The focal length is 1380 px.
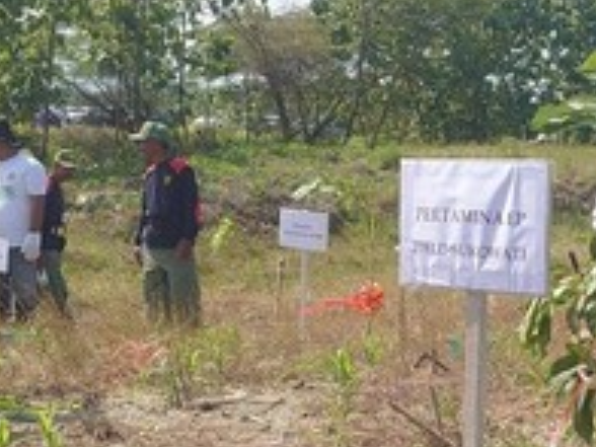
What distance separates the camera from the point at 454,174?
107 inches

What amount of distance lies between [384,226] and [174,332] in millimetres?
9042

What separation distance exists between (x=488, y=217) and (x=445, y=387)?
2.50m

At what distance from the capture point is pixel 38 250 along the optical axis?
7.70 m

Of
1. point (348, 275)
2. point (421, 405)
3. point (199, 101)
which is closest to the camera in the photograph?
point (421, 405)

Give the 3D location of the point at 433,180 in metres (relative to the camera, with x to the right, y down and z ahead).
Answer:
(0.27, -0.09, 2.78)

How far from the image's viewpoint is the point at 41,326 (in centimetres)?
681

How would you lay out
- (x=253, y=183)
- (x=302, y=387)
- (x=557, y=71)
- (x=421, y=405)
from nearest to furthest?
(x=421, y=405) → (x=302, y=387) → (x=253, y=183) → (x=557, y=71)

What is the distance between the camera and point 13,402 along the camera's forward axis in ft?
16.4

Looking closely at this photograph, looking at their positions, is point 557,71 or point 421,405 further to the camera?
point 557,71

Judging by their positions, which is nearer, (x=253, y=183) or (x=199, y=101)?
(x=253, y=183)

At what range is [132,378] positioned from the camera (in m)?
5.92

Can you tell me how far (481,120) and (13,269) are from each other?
77.2 feet

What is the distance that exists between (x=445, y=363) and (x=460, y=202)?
302 centimetres

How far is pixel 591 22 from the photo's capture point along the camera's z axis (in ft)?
118

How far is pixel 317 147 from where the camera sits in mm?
20824

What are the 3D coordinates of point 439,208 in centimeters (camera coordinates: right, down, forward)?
(28, -3, 276)

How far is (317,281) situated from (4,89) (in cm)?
773

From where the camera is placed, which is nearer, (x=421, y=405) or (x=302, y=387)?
(x=421, y=405)

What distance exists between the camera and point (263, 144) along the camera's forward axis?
67.4 feet

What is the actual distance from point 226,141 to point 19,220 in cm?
1338

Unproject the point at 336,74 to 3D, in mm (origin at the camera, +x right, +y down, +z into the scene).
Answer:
(792, -3010, 28094)

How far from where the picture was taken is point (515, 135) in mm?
30585
